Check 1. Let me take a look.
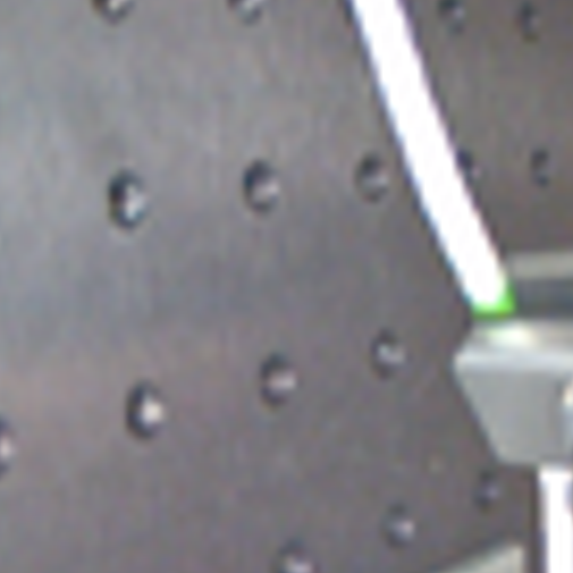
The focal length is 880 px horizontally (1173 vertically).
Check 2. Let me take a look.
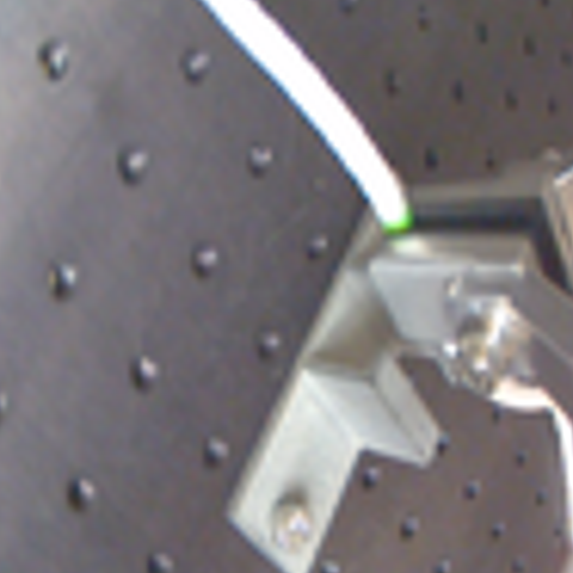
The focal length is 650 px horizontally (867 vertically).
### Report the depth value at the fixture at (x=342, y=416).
17.3 cm

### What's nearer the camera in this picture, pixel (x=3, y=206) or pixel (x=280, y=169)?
pixel (x=3, y=206)

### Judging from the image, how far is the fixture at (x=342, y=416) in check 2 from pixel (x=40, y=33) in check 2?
10.5 cm

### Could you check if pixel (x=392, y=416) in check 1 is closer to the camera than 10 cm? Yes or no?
no

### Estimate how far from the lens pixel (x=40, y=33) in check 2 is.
12.5 cm

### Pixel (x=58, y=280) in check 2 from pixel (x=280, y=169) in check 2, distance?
6.2 cm

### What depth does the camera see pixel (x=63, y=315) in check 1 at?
12.9 cm

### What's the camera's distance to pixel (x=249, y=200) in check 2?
16.0 cm

